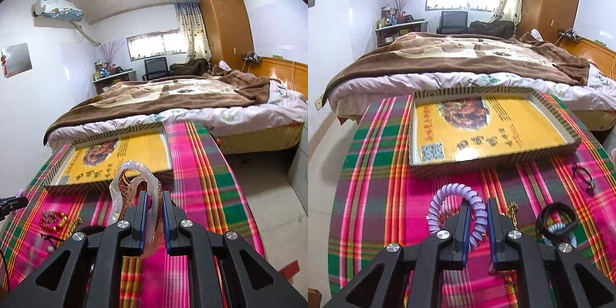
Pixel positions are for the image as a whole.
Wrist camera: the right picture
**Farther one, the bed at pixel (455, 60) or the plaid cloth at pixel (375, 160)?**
bed

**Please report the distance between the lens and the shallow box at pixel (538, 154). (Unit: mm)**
263

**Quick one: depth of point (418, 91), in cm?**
37.1

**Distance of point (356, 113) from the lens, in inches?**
25.6

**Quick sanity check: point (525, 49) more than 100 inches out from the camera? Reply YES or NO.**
NO

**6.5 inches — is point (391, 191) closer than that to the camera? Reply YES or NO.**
NO

